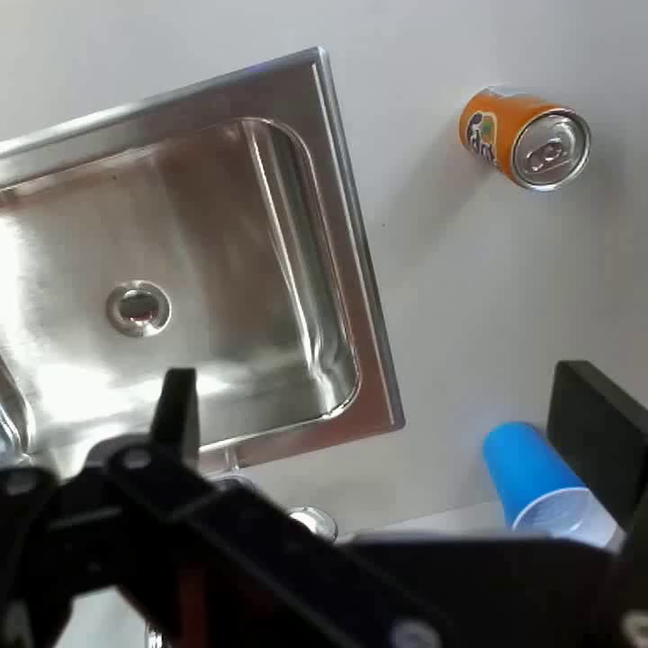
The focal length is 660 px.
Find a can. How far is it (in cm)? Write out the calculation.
Location: (522, 131)
Edge pixels: (508, 177), (540, 98)
Span in the image = √((540 - 508)² + (177 - 98)²) = 85 px
Actual span ≈ 5.7 cm
Depth = focal length · actual span / span in the image = 660 · 5.7 / 85 = 44.3 cm
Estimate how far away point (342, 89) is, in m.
0.508
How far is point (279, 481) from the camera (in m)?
0.685
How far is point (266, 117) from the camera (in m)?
0.513
